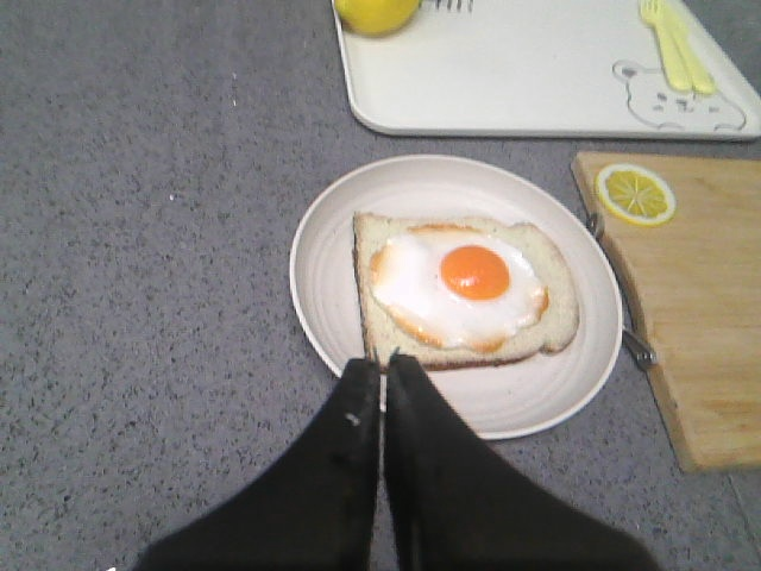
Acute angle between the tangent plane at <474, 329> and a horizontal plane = 6 degrees
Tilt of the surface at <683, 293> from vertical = 88 degrees
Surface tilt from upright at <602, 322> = 40 degrees
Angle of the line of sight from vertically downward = 34 degrees
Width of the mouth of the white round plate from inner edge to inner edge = 18.6 centimetres
